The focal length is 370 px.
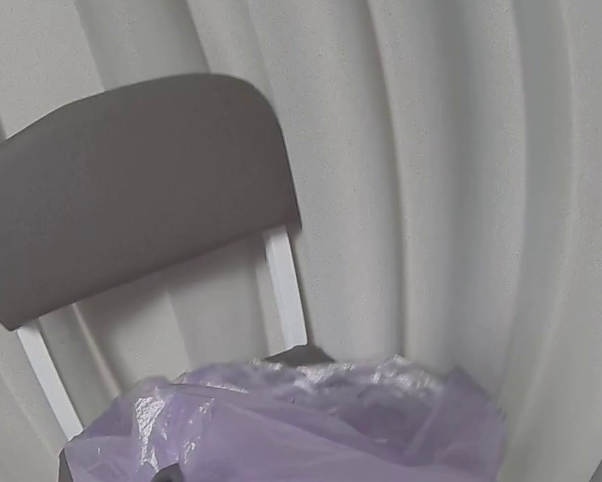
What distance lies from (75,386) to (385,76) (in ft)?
1.75

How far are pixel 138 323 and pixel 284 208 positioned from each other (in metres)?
0.26

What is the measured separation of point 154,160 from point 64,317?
26.9cm

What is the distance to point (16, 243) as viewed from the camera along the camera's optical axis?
0.30m

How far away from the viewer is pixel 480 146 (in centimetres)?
30.8

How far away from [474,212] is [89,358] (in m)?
0.53

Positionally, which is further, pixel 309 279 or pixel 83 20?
pixel 309 279

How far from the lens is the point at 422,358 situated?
44.8 cm

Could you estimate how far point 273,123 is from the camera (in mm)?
437

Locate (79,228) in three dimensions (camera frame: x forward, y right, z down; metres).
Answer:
(0.339, -0.229, -0.017)

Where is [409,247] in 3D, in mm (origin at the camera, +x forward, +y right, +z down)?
(427, 123, 6)

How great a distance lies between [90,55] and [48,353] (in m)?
0.36

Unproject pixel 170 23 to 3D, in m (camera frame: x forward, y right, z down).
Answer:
(0.395, -0.141, -0.267)

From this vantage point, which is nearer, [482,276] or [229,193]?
[482,276]

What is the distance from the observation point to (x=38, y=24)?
32.2 centimetres

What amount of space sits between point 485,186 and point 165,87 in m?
0.34

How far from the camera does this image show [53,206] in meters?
0.32

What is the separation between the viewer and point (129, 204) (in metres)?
0.37

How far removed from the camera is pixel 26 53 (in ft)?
1.08

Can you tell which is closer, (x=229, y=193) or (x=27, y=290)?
(x=27, y=290)

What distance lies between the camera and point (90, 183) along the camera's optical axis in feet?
1.11
